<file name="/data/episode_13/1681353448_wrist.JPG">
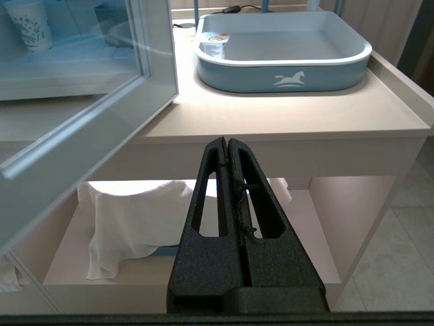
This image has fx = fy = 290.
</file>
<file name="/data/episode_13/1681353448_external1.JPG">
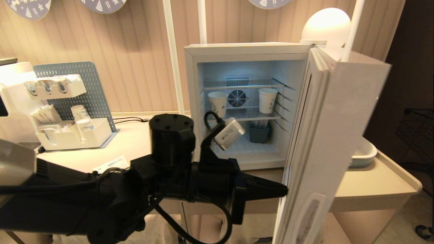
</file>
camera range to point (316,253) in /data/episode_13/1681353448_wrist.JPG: 86cm
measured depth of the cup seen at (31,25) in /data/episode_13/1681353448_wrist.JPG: 56cm
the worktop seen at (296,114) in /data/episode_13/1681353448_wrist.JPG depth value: 50cm
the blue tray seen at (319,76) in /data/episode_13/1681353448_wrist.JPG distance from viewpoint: 54cm
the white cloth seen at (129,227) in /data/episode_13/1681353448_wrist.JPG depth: 75cm
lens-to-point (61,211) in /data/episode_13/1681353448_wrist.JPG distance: 89cm
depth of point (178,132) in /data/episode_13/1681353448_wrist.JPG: 46cm
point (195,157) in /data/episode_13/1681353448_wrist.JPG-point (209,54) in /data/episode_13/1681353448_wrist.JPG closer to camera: point (195,157) in /data/episode_13/1681353448_wrist.JPG
